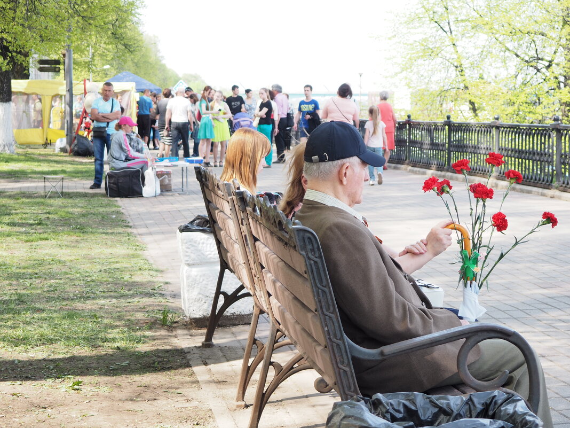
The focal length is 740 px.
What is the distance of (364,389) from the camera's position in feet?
8.99

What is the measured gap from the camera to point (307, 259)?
94.3 inches

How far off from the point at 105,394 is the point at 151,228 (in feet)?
20.7

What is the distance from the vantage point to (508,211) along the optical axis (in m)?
11.6

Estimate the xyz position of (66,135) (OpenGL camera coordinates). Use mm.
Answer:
(-7534, 2693, -25688)

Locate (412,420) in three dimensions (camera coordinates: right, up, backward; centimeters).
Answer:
(39, -63, -227)

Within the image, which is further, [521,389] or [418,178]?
[418,178]

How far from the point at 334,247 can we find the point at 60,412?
199 cm

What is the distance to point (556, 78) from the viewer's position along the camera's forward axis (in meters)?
24.4

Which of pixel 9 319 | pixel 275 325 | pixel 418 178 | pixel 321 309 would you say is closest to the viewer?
pixel 321 309

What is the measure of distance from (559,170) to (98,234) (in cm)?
823

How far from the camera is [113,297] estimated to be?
6328 mm

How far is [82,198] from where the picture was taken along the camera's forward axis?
1354 cm

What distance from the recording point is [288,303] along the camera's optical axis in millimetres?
2990

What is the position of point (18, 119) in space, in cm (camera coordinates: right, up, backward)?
(-1076, 379, -3000)

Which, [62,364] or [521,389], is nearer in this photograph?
[521,389]

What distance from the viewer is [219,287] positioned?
490cm

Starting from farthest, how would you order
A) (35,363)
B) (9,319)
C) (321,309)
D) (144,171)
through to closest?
(144,171) → (9,319) → (35,363) → (321,309)

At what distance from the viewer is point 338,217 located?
111 inches

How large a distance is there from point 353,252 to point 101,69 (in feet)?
170

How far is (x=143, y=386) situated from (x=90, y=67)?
3891 cm

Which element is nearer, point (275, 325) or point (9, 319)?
point (275, 325)

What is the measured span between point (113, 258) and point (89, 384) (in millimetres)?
3873
